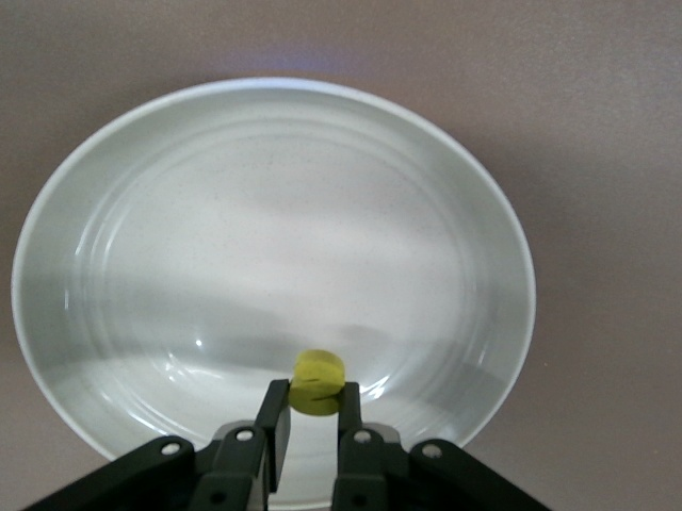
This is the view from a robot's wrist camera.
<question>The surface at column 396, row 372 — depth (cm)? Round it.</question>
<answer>The surface at column 396, row 372 sits about 20 cm away.</answer>
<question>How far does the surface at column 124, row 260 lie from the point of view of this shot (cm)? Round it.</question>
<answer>Close to 16 cm.</answer>
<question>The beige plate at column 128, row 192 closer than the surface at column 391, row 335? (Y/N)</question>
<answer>Y</answer>
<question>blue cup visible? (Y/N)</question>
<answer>N</answer>
